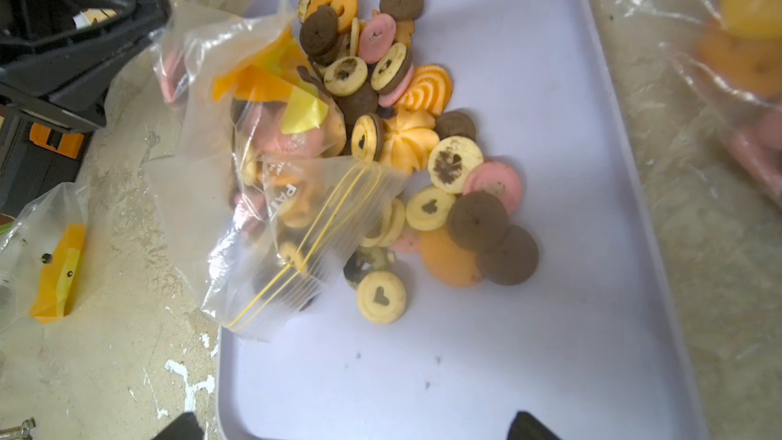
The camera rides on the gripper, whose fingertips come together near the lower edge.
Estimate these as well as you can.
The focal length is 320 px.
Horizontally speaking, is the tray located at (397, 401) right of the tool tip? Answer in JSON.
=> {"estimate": true}
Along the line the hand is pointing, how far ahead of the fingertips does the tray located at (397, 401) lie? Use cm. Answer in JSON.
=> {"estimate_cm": 6.6}
